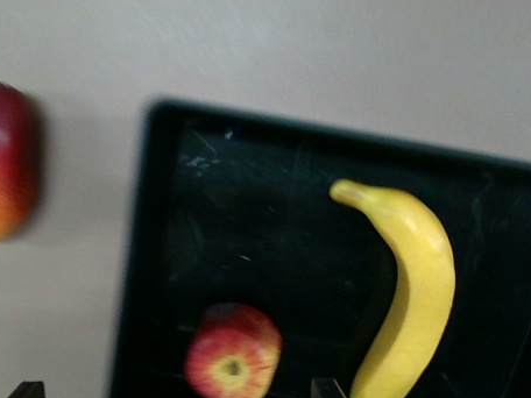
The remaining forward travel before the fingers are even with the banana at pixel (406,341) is 0.167 m.
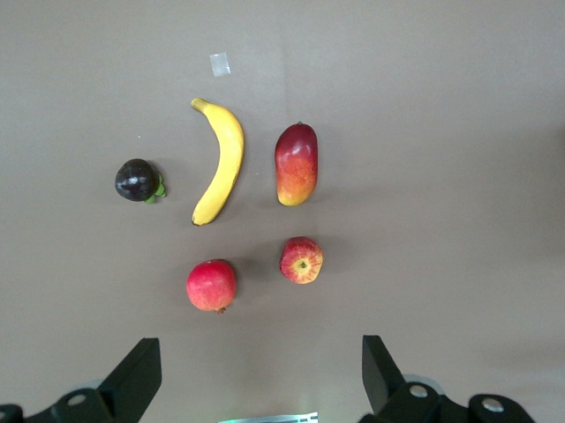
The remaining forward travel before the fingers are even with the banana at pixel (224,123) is 0.339 m.
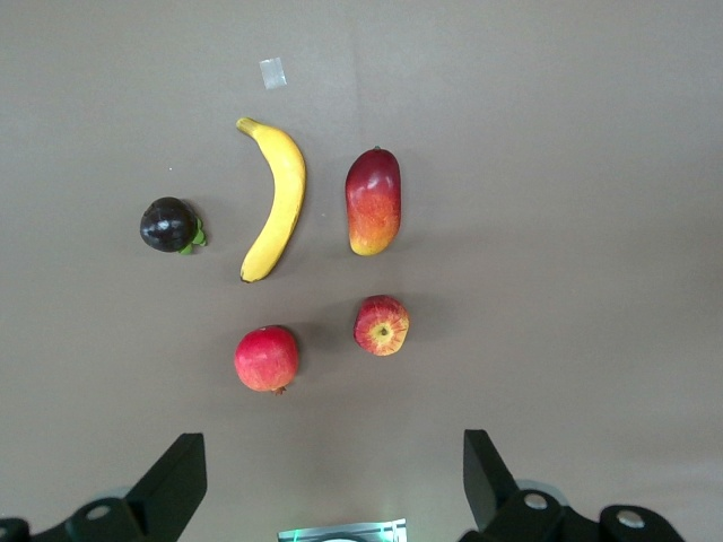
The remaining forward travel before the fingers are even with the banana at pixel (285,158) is 0.336 m.
